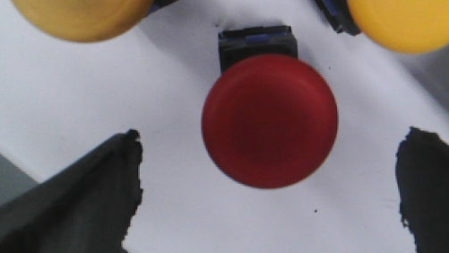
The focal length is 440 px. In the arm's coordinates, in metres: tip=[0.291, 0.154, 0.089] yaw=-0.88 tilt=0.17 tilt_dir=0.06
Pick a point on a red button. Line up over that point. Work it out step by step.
Red button: pixel (270, 109)
Where the gripper would land: (267, 174)
Error right in the image ≈ 0.000 m
Error up in the image ≈ 0.018 m
Image right, in the arm's axes = (cos(yaw), sin(yaw)) = (cos(-0.88), sin(-0.88)) = (0.637, -0.771)
Image up, in the arm's axes = (-sin(yaw), cos(yaw)) = (0.771, 0.637)
Move = error right * image right + error up * image up = 0.000 * (0.637, -0.771) + 0.018 * (0.771, 0.637) = (0.014, 0.011) m
Target = tip + move = (0.291, 0.154) + (0.014, 0.011) = (0.305, 0.165) m
Length of the move = sqrt(0.014^2 + 0.011^2) = 0.018 m
Lined up to begin with (within 0.02 m)? 0.018 < 0.02, so yes
